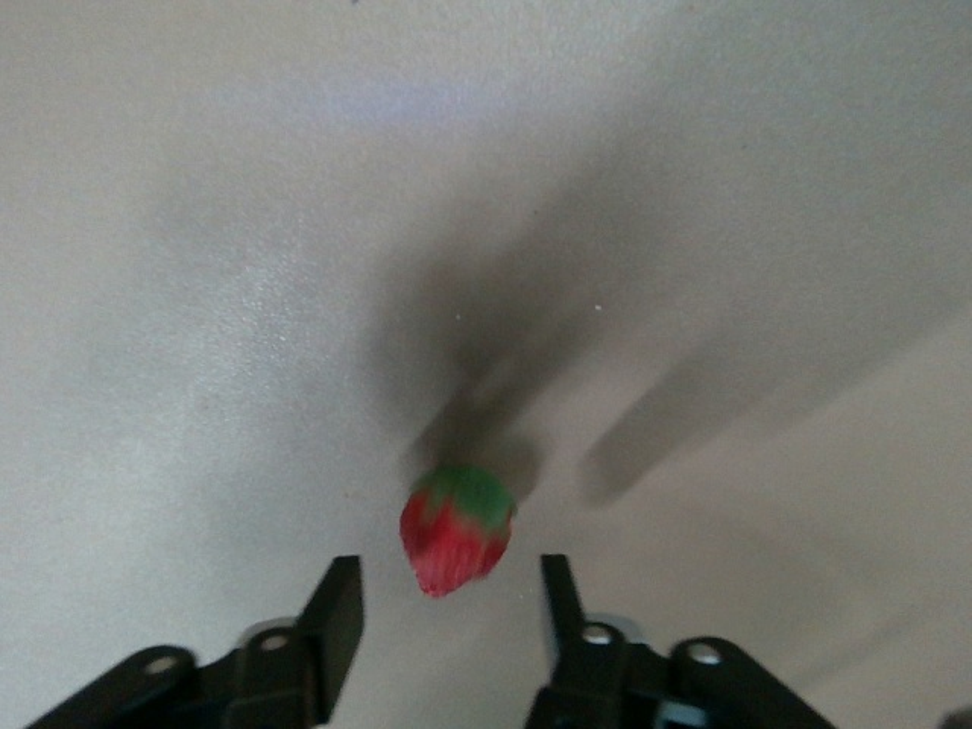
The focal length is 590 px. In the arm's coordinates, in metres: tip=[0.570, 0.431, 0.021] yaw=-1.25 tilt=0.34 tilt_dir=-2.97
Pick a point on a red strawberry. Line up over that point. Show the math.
Red strawberry: at (457, 515)
Spot straight below the gripper: (452, 568)
Offset right in the picture ≈ 0.002 m
Offset up in the picture ≈ 0.012 m
Picture right, in the arm's axes = (cos(yaw), sin(yaw)) = (cos(-1.25), sin(-1.25)) = (0.315, -0.949)
Picture up, in the arm's axes = (-sin(yaw), cos(yaw)) = (0.949, 0.315)
Move = offset right · picture right + offset up · picture up = 0.002 · (0.315, -0.949) + 0.012 · (0.949, 0.315) = (0.012, 0.002) m
Goal = tip + move = (0.570, 0.431) + (0.012, 0.002) = (0.582, 0.433) m
Length of the move = √(0.012² + 0.002²) = 0.012 m
Lined up before the move (within 0.02 m)? 0.012 < 0.02, so yes
